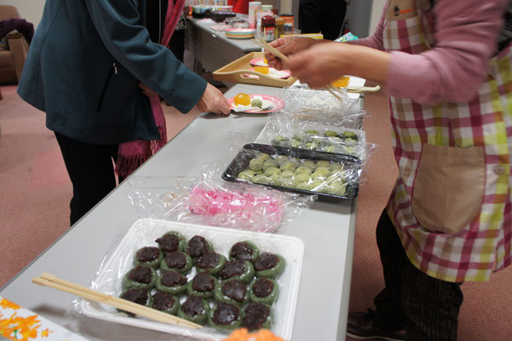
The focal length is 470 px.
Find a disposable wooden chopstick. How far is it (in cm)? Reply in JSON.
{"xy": [111, 300], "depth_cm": 61.1}
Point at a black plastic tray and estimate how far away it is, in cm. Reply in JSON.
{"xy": [296, 153], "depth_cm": 95.1}
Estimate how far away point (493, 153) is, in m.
0.674
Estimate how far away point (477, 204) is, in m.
0.691
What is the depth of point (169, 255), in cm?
70.3
